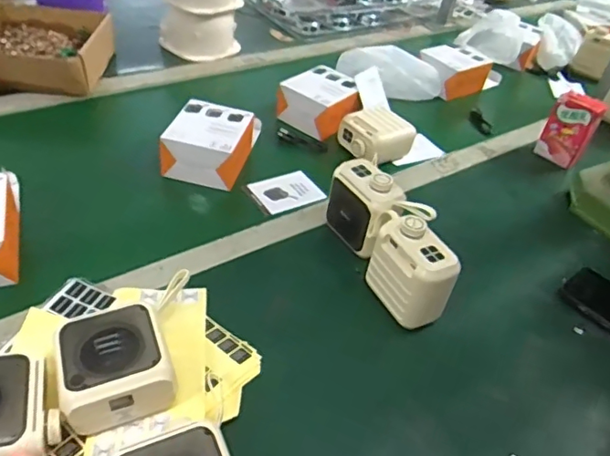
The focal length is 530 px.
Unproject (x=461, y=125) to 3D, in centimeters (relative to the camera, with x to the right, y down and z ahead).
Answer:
(31.5, -20.6, 106.5)

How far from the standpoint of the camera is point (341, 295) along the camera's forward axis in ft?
1.99

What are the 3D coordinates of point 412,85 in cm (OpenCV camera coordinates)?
(19.7, -26.2, 97.3)

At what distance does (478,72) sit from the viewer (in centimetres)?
101.0

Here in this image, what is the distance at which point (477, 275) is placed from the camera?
0.63m

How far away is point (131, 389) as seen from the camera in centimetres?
41.9

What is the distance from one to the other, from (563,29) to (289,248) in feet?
3.21

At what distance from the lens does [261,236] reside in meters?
0.65

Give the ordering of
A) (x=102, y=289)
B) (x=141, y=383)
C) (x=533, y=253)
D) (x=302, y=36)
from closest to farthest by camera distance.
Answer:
1. (x=141, y=383)
2. (x=102, y=289)
3. (x=533, y=253)
4. (x=302, y=36)

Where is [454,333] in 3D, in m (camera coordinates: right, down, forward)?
(0.161, 0.114, 0.572)

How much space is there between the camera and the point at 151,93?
2.980ft

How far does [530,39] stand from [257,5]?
61.4 centimetres

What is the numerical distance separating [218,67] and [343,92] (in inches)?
11.26

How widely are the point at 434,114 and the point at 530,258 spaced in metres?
0.49

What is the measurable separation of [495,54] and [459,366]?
76.8 centimetres

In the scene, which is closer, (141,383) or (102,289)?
(141,383)

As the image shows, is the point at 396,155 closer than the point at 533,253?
No

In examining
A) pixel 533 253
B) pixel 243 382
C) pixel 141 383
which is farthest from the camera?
pixel 533 253

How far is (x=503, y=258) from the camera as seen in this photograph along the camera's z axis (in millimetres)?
663

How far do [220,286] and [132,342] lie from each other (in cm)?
15.2

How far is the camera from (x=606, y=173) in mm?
784

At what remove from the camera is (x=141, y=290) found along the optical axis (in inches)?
21.95

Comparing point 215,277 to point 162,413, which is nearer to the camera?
point 162,413
